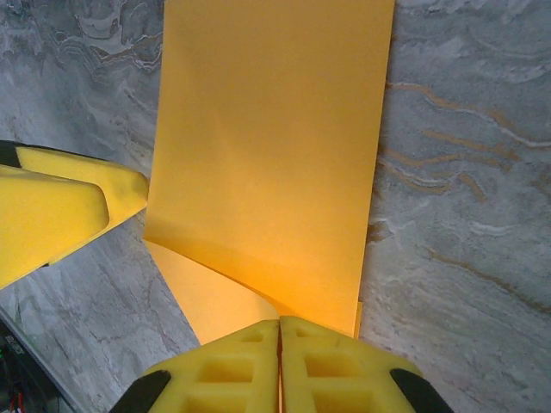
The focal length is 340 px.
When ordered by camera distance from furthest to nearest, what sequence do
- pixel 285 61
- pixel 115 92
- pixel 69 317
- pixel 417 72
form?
pixel 69 317, pixel 115 92, pixel 285 61, pixel 417 72

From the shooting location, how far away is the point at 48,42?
8.66 inches

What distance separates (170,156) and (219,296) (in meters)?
0.066

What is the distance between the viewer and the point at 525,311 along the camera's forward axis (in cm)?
8.0

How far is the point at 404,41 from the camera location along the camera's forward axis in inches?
3.46

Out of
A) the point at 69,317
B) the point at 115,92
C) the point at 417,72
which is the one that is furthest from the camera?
the point at 69,317

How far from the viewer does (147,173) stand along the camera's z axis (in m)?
0.169

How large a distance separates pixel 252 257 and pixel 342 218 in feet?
0.133

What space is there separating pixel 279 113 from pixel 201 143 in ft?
0.133

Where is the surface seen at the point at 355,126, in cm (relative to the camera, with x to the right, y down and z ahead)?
(2.3, -2.4, 9.9)

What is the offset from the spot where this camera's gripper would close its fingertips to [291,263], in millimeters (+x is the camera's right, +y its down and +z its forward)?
(4, -16, 25)

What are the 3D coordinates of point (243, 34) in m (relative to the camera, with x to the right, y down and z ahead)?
(-0.012, -0.062, 0.120)

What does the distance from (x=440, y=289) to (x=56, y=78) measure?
254 mm

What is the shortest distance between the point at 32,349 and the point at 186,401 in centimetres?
38.6

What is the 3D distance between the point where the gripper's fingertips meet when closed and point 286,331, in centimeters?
1.4

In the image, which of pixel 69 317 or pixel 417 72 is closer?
pixel 417 72

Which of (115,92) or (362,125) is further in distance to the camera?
(115,92)

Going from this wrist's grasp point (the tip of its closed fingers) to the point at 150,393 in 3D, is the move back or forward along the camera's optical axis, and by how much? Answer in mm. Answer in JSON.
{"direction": "back", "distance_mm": 36}

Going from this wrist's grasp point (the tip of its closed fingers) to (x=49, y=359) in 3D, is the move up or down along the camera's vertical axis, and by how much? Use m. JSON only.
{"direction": "down", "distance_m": 0.107}

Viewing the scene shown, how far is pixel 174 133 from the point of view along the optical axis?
0.486 ft

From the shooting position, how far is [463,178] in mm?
84

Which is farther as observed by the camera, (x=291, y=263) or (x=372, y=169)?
(x=291, y=263)

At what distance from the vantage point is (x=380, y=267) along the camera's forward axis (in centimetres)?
10.1

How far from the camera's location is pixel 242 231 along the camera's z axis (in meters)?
0.130

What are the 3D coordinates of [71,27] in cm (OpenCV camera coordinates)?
(-12.1, -10.7, 19.7)

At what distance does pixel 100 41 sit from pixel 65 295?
0.634 feet

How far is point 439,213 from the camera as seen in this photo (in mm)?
88
